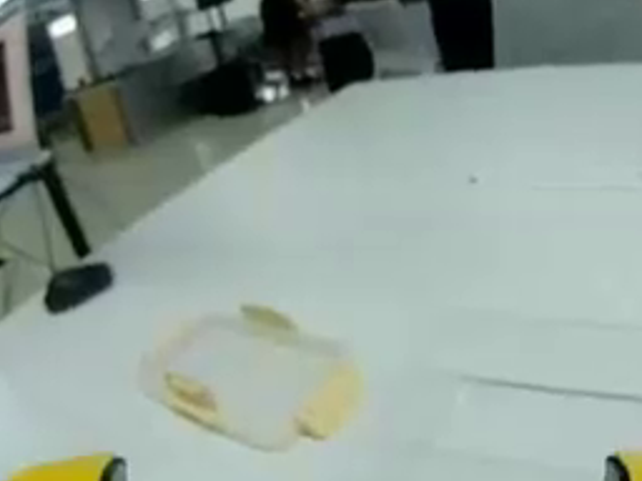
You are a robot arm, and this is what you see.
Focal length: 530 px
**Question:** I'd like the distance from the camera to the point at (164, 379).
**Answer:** Roughly 43.3 centimetres.

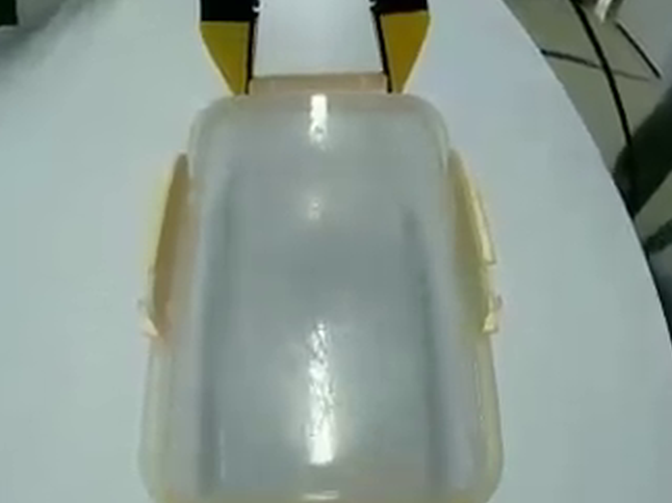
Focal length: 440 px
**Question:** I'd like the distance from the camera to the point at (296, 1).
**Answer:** Roughly 38.0 centimetres.

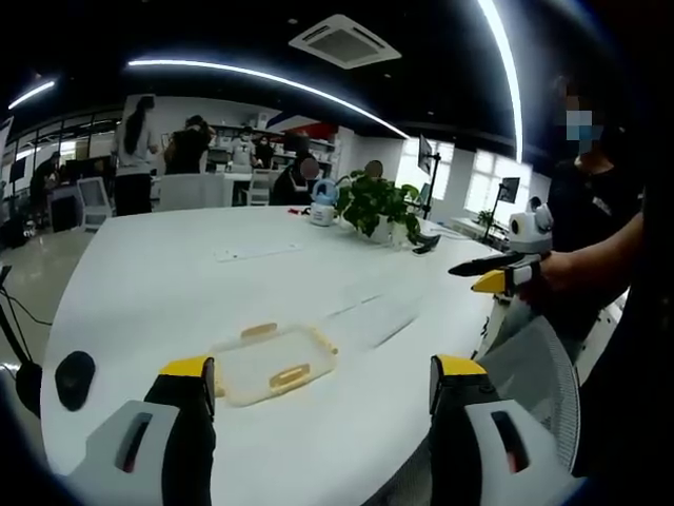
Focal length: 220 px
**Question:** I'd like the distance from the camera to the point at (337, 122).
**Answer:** Roughly 597.1 centimetres.

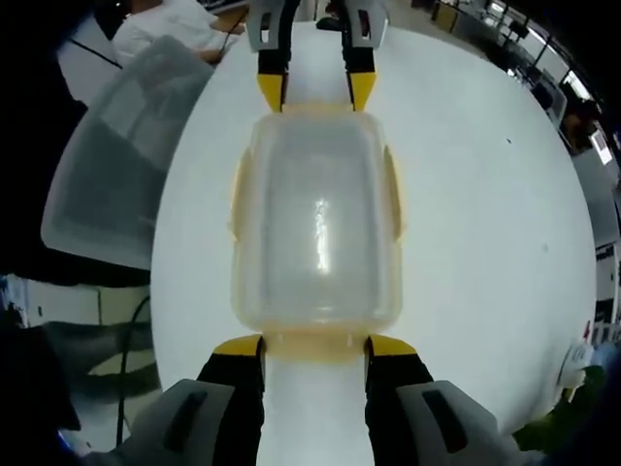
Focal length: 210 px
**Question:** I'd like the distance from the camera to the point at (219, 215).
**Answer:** Roughly 21.8 centimetres.

